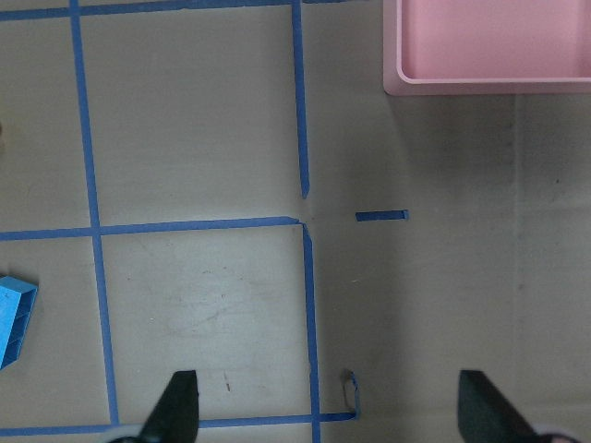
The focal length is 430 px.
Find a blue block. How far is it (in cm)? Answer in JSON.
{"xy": [14, 318], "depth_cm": 46.9}
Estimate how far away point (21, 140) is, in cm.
47.8
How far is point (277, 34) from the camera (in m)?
0.466
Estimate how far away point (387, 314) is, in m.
0.500
